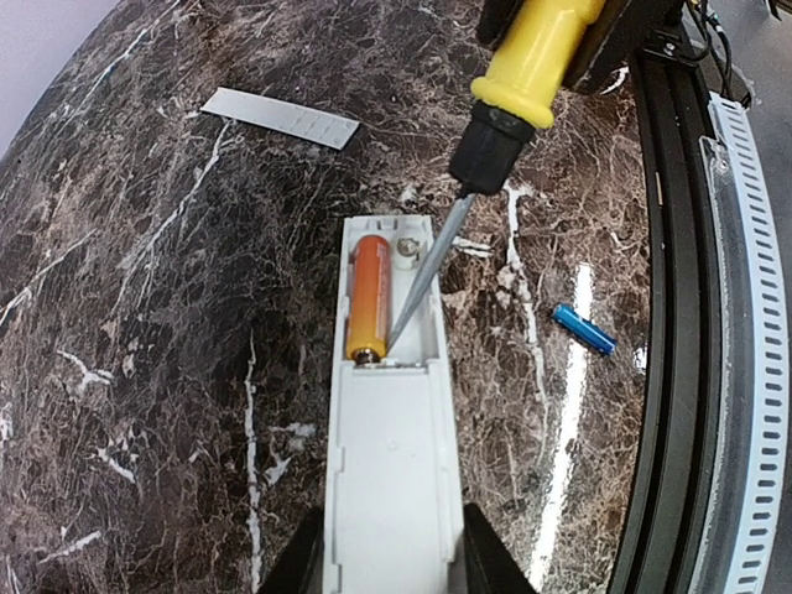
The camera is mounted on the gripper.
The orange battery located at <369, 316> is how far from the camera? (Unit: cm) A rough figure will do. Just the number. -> 11
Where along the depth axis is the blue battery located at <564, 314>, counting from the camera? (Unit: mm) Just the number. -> 230
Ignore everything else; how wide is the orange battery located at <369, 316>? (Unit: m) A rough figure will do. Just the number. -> 0.01
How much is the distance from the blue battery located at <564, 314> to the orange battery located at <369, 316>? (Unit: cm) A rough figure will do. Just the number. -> 16
